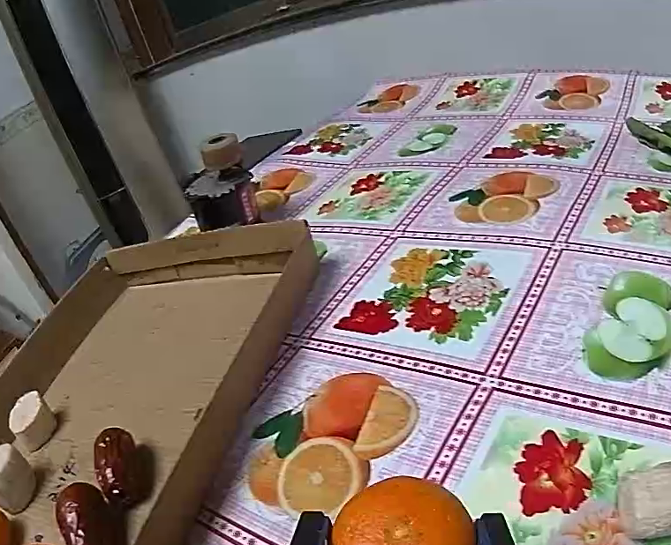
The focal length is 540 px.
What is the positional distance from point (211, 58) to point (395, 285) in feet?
5.84

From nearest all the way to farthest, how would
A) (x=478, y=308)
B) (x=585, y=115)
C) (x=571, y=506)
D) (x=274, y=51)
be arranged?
(x=571, y=506)
(x=478, y=308)
(x=585, y=115)
(x=274, y=51)

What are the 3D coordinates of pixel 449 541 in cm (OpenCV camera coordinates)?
(2.2, 5.3, 9.7)

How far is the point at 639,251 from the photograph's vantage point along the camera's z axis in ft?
0.98

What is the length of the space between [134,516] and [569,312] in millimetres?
256

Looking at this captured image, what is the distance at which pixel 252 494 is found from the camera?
0.24 m

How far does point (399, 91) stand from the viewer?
2.359ft

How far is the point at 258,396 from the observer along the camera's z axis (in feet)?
0.99

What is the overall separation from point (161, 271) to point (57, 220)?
1.97 m

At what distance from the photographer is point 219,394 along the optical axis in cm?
25.8

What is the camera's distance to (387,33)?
1.46 m

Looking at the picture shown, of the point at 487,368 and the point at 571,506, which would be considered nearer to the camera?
the point at 571,506

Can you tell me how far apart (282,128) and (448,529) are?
6.185ft

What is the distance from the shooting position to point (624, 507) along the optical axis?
0.526 ft

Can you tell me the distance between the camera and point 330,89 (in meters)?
1.68

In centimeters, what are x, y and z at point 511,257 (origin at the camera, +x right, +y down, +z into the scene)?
(11.1, -1.2, 33.4)

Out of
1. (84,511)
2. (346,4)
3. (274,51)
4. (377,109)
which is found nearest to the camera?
(84,511)

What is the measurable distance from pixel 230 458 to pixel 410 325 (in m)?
0.12

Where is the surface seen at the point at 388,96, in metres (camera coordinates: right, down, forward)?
(0.067, -0.244, 0.717)

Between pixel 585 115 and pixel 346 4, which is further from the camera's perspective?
pixel 346 4

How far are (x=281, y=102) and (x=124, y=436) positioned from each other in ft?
5.56

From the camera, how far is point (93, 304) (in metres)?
0.43
